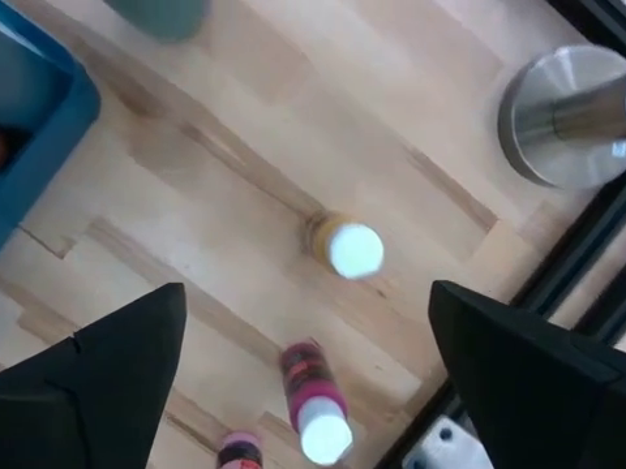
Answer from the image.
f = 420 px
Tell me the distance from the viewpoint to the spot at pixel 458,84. 31.4 cm
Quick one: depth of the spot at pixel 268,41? 29.2 cm
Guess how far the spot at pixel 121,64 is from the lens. 27.9 cm
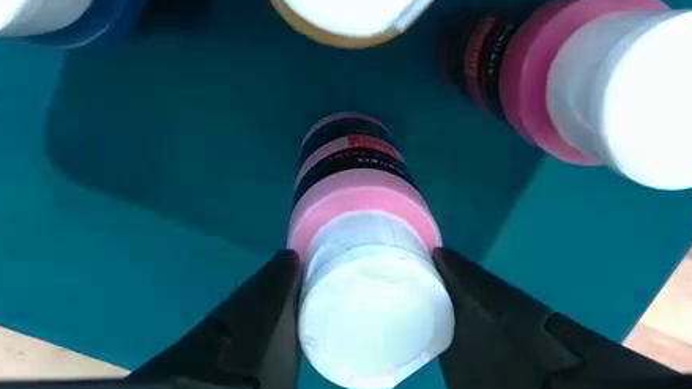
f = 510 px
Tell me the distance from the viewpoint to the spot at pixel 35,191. 17.0 cm
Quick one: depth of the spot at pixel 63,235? 16.1 cm
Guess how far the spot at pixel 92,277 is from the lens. 15.1 cm
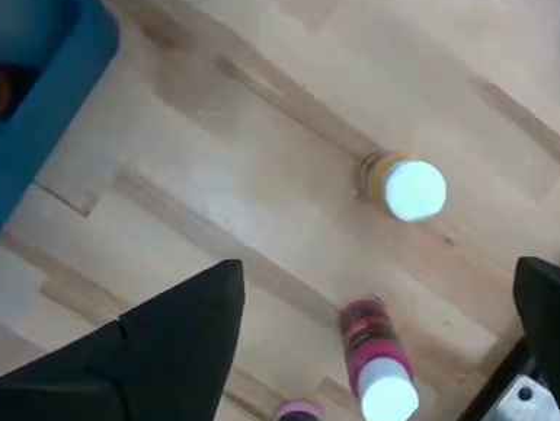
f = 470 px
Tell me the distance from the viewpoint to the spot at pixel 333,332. 31.6 cm
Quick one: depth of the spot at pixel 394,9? 28.4 cm
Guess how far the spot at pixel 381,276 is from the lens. 30.9 cm
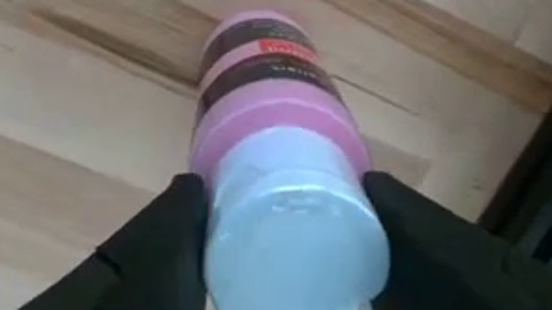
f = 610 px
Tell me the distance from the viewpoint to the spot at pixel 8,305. 20.5 cm
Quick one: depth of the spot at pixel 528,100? 19.4 cm
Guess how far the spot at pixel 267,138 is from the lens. 10.1 cm
